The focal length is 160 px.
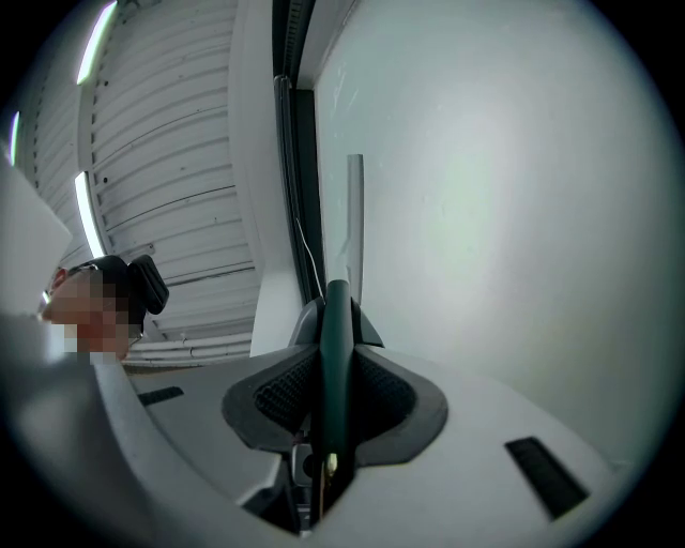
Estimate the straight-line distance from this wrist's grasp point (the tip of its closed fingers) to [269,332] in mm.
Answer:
659

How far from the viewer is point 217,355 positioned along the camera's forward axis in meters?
1.411

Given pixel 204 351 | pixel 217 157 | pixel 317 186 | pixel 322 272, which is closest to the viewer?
pixel 317 186

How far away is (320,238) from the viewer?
543mm

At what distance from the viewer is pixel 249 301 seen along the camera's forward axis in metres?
1.686

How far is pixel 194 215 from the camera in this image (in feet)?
3.663

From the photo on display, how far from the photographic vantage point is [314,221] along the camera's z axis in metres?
0.508

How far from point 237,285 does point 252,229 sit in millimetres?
725

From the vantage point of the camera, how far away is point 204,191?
106.4 centimetres

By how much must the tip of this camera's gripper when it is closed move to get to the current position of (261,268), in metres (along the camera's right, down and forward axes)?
(-0.710, -0.075, 1.275)

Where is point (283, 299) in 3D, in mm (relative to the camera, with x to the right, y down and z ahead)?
(-316, 157, 851)

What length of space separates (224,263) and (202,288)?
16.57 inches

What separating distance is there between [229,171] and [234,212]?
1.166 ft

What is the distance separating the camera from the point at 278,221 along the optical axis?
46.19 inches

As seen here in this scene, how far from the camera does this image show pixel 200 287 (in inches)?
55.94

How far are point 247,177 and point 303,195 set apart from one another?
2.873 ft

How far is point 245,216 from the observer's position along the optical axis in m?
1.126

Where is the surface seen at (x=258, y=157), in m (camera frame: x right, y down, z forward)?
(-0.573, -0.787, 0.921)

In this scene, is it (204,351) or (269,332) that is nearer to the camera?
(269,332)

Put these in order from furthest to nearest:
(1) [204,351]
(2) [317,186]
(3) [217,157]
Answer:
1. (1) [204,351]
2. (3) [217,157]
3. (2) [317,186]

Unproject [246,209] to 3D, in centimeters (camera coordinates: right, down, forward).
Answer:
(-72.2, -47.3, 109.8)

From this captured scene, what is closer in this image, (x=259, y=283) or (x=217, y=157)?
(x=217, y=157)

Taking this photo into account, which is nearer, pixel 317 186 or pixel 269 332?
pixel 317 186

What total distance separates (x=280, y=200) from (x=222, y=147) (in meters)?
0.738

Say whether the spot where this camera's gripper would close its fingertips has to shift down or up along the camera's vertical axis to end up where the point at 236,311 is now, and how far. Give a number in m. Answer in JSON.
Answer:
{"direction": "down", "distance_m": 0.439}

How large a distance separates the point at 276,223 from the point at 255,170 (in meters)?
0.419
